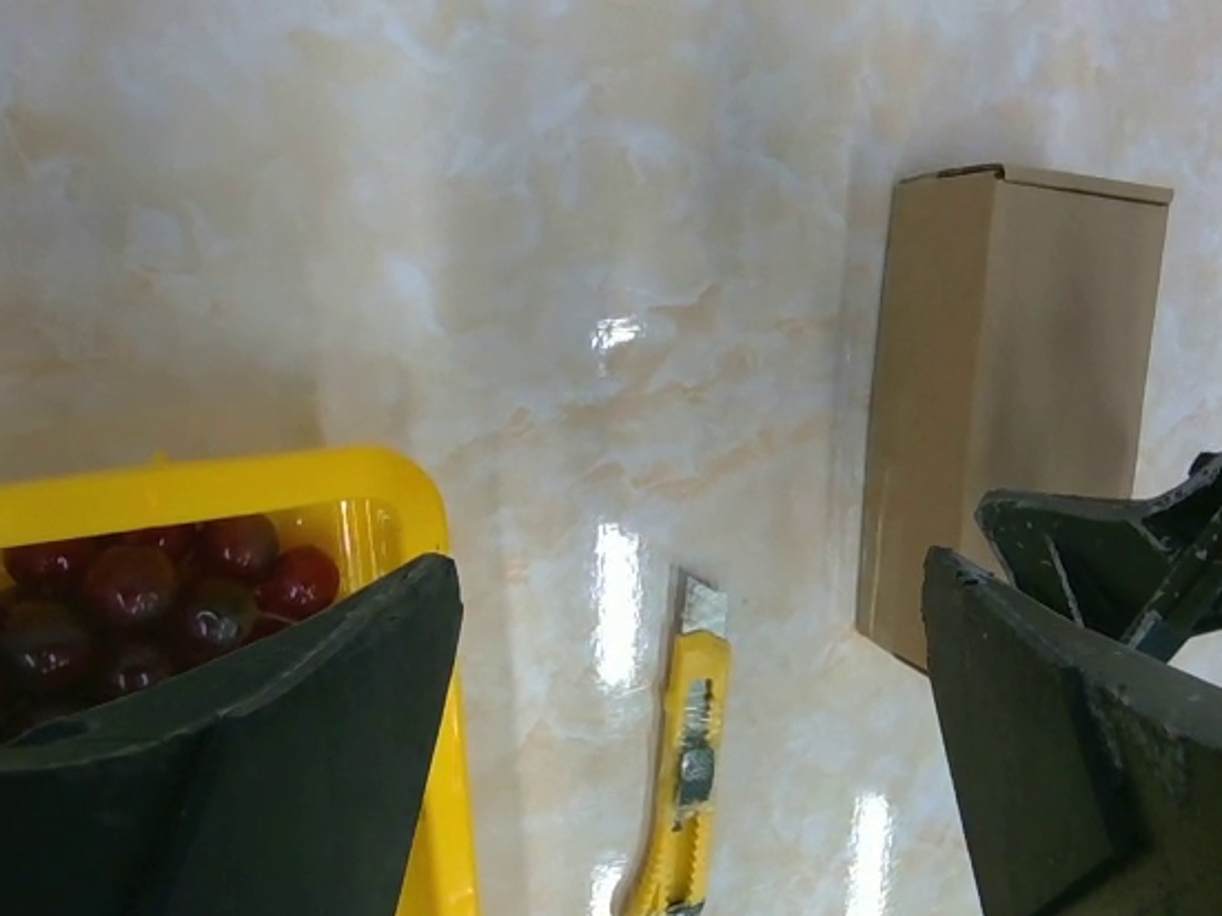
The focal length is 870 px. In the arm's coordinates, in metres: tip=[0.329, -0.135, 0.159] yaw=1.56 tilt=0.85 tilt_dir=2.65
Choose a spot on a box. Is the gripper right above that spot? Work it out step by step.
Box: at (1021, 271)
Spot straight below the gripper: (482, 467)
Offset right in the picture ≈ 0.171 m
Offset up in the picture ≈ 0.062 m
Picture right, in the arm's axes = (cos(yaw), sin(yaw)) = (cos(1.56), sin(1.56)) = (0.011, 1.000)
Picture up, in the arm's axes = (-sin(yaw), cos(yaw)) = (-1.000, 0.011)
Move = offset right × picture right + offset up × picture up = 0.171 × (0.011, 1.000) + 0.062 × (-1.000, 0.011) = (-0.060, 0.172) m
Goal = tip + move = (0.329, -0.135) + (-0.060, 0.172) = (0.269, 0.037) m
Length of the move = √((-0.060)² + 0.172²) = 0.182 m
Lined up (within 0.02 m)? 0.182 ≥ 0.02, so no
